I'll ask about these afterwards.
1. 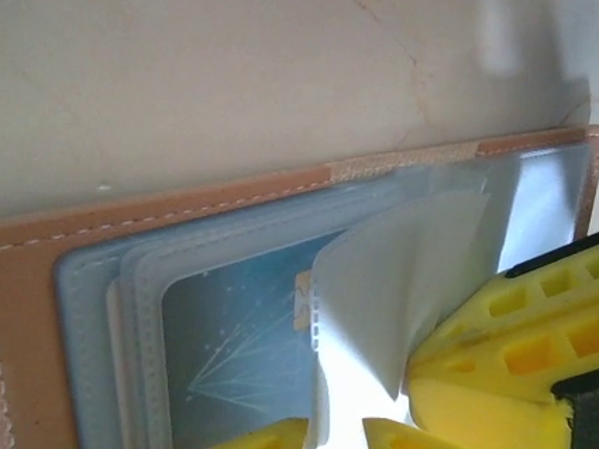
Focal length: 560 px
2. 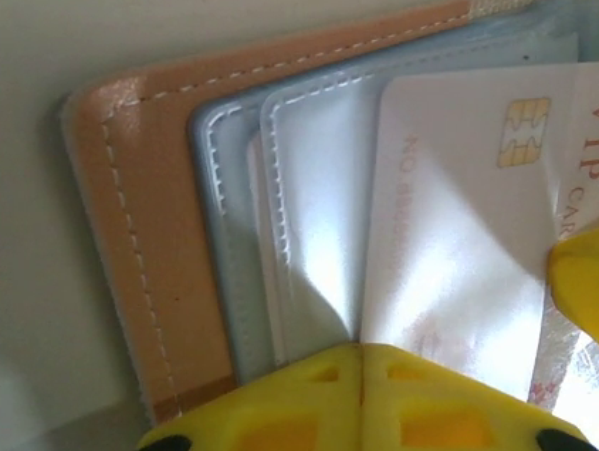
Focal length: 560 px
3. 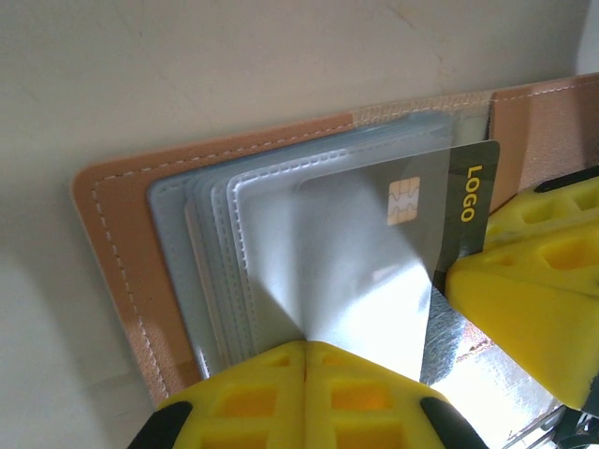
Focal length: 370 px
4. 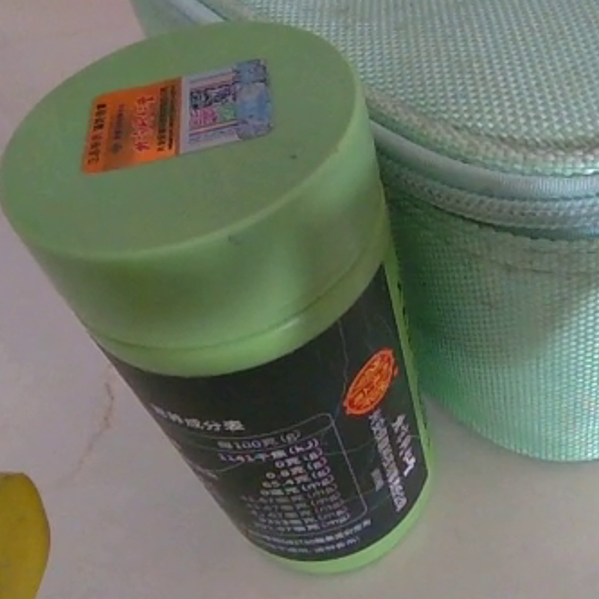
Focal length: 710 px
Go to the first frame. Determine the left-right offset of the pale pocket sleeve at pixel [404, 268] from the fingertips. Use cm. 1.5 cm right
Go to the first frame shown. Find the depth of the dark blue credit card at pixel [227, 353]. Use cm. ~9.5 cm
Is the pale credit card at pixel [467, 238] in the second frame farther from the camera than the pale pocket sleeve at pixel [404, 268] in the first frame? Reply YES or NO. NO
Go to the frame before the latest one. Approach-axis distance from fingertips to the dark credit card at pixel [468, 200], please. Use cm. ~2.0 cm
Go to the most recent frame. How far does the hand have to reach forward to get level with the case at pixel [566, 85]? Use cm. ~4.1 cm
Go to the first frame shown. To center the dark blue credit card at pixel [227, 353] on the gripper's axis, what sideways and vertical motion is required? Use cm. 1.9 cm left / 1.3 cm up
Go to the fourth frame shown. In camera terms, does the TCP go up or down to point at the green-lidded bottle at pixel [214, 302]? up
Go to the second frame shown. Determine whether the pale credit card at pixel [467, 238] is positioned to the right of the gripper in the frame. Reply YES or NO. YES
